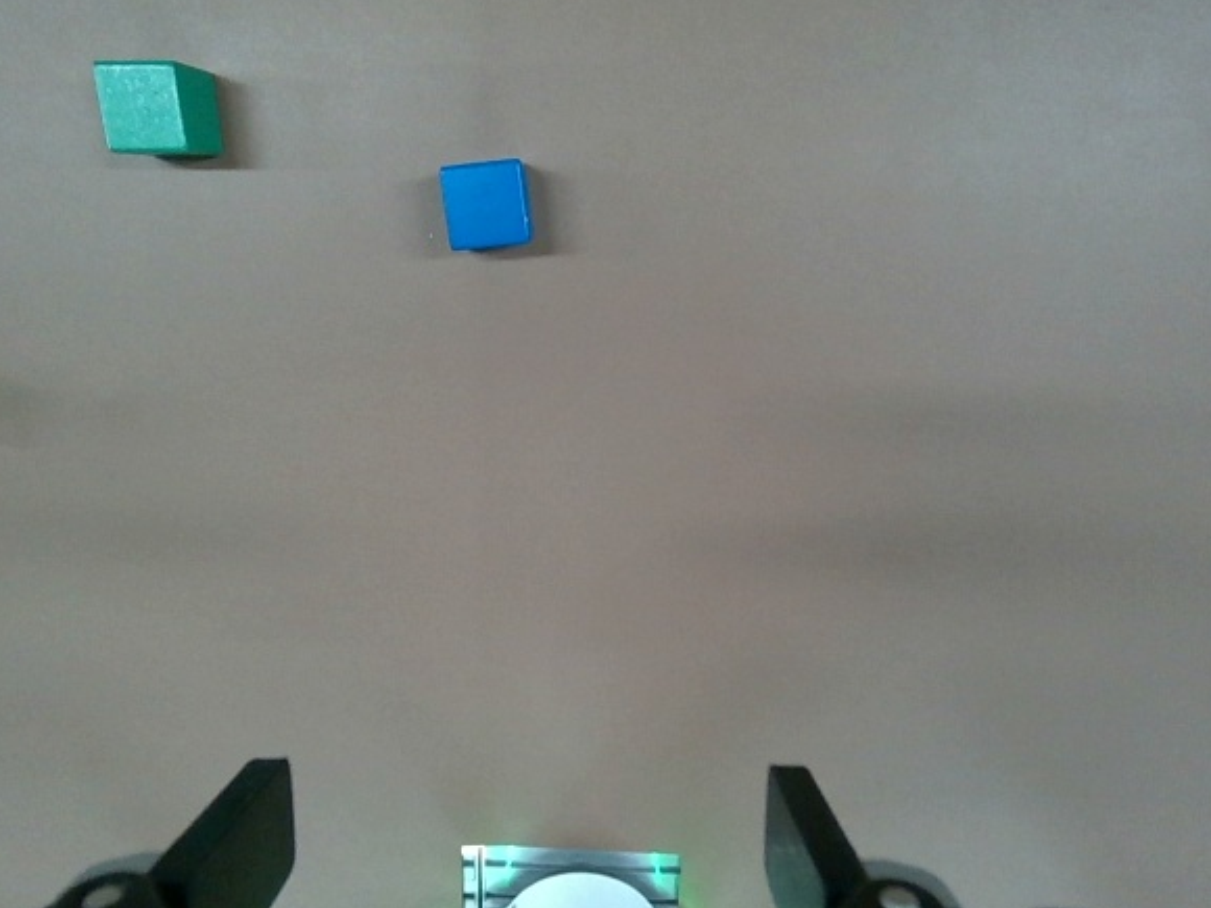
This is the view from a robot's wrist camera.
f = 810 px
Any idea how wide the blue block located at 487,199 is (inches)? Roughly is fine. Spell it out.
Answer:
two inches
